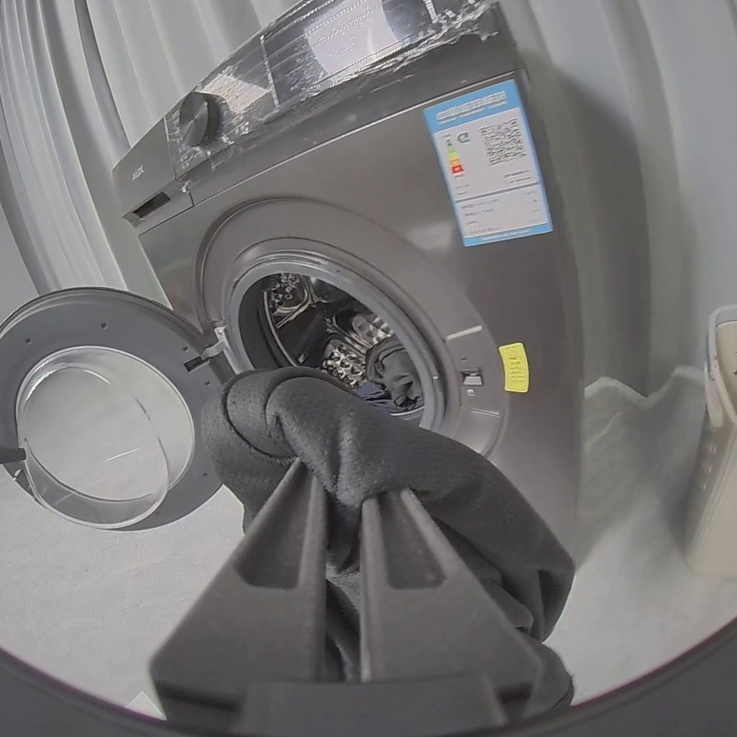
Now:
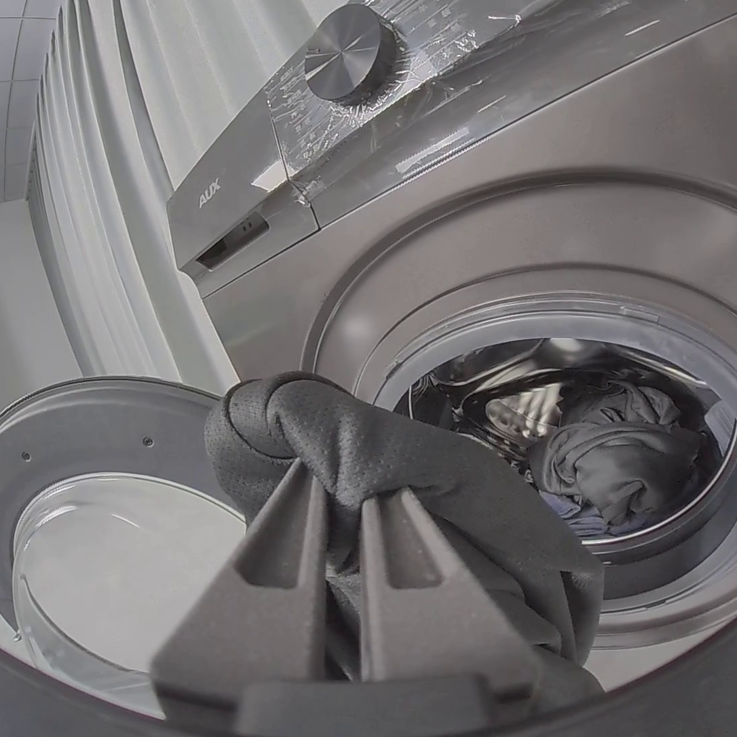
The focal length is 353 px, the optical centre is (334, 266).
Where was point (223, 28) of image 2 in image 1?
out of view
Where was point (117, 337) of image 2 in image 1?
[71, 256]
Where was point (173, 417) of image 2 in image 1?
[118, 310]
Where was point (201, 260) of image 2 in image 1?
[135, 212]
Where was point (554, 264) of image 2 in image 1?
[295, 236]
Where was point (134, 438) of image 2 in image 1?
[96, 323]
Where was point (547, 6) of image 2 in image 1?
[276, 115]
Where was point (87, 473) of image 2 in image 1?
[67, 347]
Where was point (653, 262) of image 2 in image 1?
[337, 241]
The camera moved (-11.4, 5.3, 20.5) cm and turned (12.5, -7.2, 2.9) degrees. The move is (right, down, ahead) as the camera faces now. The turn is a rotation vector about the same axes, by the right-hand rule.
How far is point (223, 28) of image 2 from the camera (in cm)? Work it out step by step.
In image 1: out of view, so can't triangulate
Estimated depth ≈ 89.7 cm
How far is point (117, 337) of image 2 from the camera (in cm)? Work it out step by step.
In image 1: (71, 256)
Lens distortion: too large to triangulate
Estimated depth ≈ 161.0 cm
